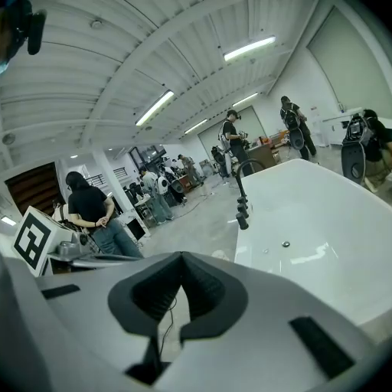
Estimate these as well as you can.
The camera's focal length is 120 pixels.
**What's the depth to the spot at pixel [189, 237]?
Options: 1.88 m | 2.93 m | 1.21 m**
1.88 m

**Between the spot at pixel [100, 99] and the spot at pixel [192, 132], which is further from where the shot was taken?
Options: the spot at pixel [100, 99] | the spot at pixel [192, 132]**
the spot at pixel [192, 132]

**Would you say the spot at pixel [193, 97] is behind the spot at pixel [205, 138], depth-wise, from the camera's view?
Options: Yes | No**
No

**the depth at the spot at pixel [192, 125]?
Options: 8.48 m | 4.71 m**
4.71 m

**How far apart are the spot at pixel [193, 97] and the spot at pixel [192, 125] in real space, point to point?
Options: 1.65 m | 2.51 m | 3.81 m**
1.65 m

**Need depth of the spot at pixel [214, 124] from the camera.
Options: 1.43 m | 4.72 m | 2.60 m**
4.72 m

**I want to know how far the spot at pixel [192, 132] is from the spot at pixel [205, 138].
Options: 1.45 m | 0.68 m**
0.68 m

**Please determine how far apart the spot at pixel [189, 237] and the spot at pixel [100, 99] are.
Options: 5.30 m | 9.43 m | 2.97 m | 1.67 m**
2.97 m

